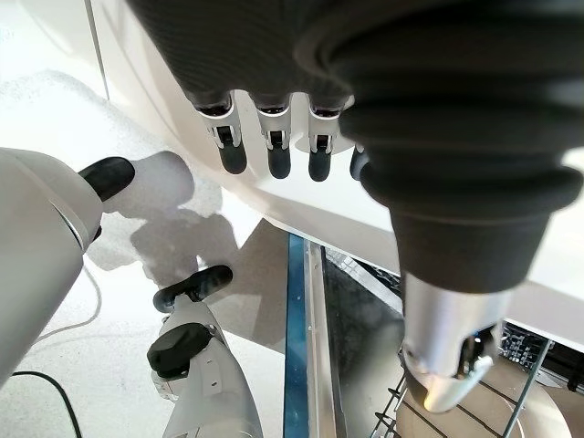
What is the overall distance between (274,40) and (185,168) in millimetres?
669

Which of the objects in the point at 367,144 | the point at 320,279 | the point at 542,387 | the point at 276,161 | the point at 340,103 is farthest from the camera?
the point at 320,279

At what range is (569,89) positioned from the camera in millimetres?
43

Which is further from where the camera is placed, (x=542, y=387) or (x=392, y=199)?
(x=542, y=387)

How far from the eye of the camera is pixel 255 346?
86.1 centimetres

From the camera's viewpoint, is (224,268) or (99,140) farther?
(224,268)

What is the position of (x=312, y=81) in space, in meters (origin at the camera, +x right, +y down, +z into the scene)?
(0.004, -0.041, 0.077)

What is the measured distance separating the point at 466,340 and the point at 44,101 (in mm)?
778

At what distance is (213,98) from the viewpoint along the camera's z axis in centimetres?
10.7

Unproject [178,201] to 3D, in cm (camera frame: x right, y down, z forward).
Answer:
(-28.3, -8.2, 67.9)

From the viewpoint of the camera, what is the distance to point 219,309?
2.579ft

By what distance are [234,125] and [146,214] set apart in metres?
0.607

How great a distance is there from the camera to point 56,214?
20.4cm

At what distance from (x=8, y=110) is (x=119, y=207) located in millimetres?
256

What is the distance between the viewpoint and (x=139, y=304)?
2.309 ft

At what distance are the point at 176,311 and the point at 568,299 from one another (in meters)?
0.527

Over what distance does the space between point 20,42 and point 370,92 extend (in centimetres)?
77.7

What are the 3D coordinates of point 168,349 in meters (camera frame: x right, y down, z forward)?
(-0.168, 0.147, 0.374)

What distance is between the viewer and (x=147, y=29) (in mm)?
69

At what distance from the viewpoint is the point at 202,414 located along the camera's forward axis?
27.6 cm

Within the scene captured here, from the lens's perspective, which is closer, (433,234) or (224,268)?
(433,234)

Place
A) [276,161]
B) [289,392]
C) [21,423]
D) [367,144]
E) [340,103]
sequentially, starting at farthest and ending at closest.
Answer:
[21,423] > [289,392] > [276,161] > [340,103] > [367,144]

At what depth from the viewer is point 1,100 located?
53.4 cm
